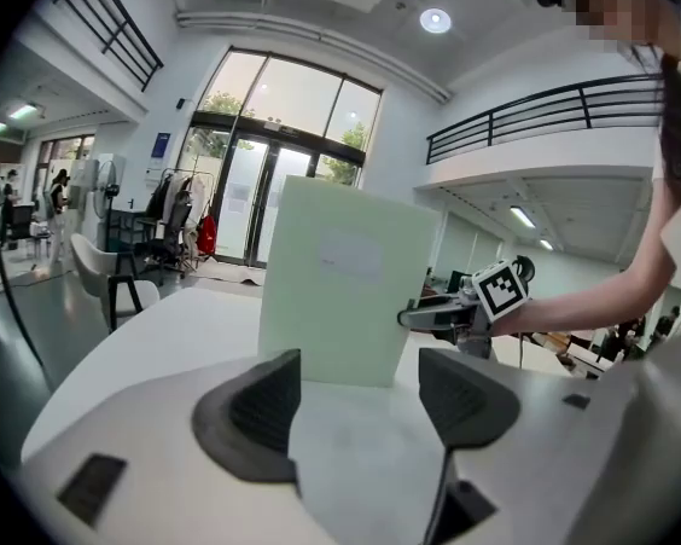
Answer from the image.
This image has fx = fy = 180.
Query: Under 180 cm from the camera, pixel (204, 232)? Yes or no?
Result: no
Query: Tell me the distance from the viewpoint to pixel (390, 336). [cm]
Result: 28.2
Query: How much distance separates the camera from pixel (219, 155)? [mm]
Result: 2586
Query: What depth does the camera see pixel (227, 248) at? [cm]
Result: 309.7
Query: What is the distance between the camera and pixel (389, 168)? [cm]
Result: 319.9
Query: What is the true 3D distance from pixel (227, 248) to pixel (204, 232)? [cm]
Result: 61.6
